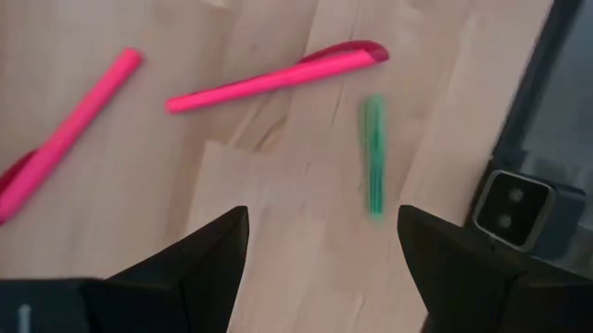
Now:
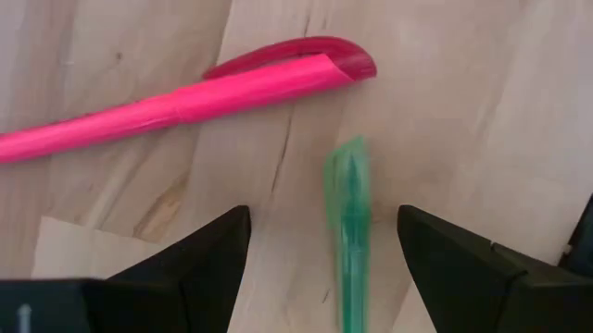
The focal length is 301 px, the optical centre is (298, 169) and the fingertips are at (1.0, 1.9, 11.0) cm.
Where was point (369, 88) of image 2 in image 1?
[384, 66]
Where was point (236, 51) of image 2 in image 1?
[316, 46]
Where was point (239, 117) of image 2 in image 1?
[315, 82]
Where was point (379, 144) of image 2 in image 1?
[389, 96]
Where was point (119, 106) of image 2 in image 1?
[252, 78]
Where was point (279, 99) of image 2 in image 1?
[340, 72]
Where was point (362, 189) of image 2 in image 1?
[381, 121]
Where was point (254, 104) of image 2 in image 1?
[327, 75]
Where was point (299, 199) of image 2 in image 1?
[346, 127]
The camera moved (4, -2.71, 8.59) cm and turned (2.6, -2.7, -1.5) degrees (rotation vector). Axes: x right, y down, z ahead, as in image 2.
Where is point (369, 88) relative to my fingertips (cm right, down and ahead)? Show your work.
In image 1: (384, 66)
Lens distortion: small
With the camera's turn undone = (384, 66) rotated by (-2.6, 2.7, 1.5) degrees = (401, 82)
Shift in x = 401 - 369 = 32 px
Pixels from centre = 401 - 298 = 103 px
Depth = (focal length · move right - pixels from centre · move ahead) / shift = (301 · 4 - 103 · 8.59) / 32 = (1204 - 884.77) / 32 = 319.23 / 32 = 10.0 cm
Right of the camera = (x - centre x) · depth / focal length = (369 - 298) · 10.0 / 301 = 2.4 cm
Down from the camera = (y - centre y) · depth / focal length = (88 - 169) · 10.0 / 301 = -2.7 cm
From the fingertips = (right, down, depth) - fingertips = (2.4, -2.7, 10.0) - (1.0, 1.9, 11.0) = (1.4, -4.6, -1.0) cm
Between the fingers? no
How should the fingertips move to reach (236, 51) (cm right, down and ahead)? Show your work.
In image 1: (316, 46)
Lens distortion: small
With the camera's turn undone = (316, 46) rotated by (-2.6, 2.7, 1.5) degrees = (333, 62)
Shift in x = 333 - 236 = 97 px
Pixels from centre = 333 - 298 = 35 px
Depth = (focal length · move right - pixels from centre · move ahead) / shift = (301 · 4 - 35 · 8.59) / 97 = (1204 - 300.65) / 97 = 903.35 / 97 = 9.3 cm
Right of the camera = (x - centre x) · depth / focal length = (236 - 298) · 9.3 / 301 = -1.9 cm
Down from the camera = (y - centre y) · depth / focal length = (51 - 169) · 9.3 / 301 = -3.6 cm
From the fingertips = (right, down, depth) - fingertips = (-1.9, -3.6, 9.3) - (1.0, 1.9, 11.0) = (-2.9, -5.5, -1.7) cm
Between the fingers? no
